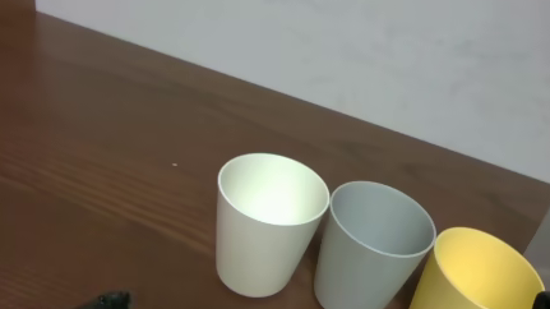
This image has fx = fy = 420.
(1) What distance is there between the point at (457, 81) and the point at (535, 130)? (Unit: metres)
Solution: 0.134m
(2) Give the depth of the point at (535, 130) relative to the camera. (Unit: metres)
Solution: 0.547m
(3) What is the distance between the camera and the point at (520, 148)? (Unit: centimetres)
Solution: 56.5cm
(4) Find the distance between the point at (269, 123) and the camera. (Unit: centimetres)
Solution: 54.7cm
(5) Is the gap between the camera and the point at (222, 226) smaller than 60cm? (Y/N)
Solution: Y
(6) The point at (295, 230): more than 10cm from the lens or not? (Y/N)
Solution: Y
